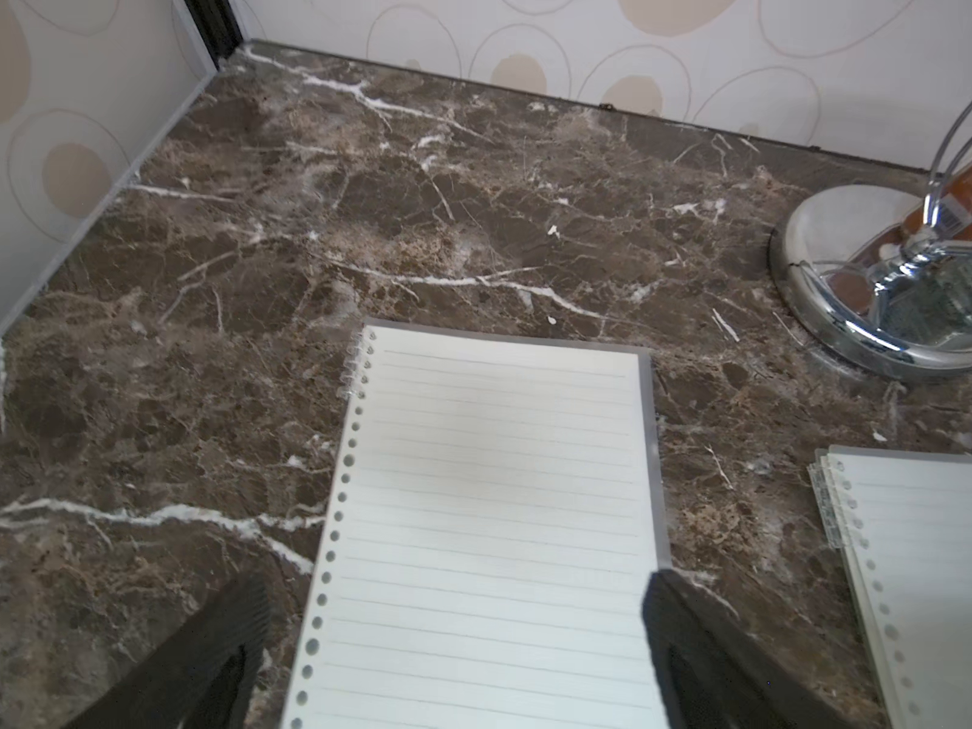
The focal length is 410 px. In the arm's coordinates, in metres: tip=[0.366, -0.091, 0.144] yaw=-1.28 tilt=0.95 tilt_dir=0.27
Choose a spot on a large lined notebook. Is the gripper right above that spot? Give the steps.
Large lined notebook: at (496, 542)
Where the gripper would land: (447, 593)
Gap right in the image ≈ 0.027 m
Gap up in the image ≈ 0.022 m
Image right, in the arm's axes = (cos(yaw), sin(yaw)) = (cos(-1.28), sin(-1.28)) = (0.287, -0.958)
Image up, in the arm's axes = (-sin(yaw), cos(yaw)) = (0.958, 0.287)
Move = gap right · image right + gap up · image up = 0.027 · (0.287, -0.958) + 0.022 · (0.958, 0.287) = (0.029, -0.020) m
Goal = tip + move = (0.366, -0.091) + (0.029, -0.020) = (0.395, -0.111) m
Distance to move = √(0.029² + (-0.020)²) = 0.035 m
Lined up (within 0.02 m)? 0.035 ≥ 0.02, so no
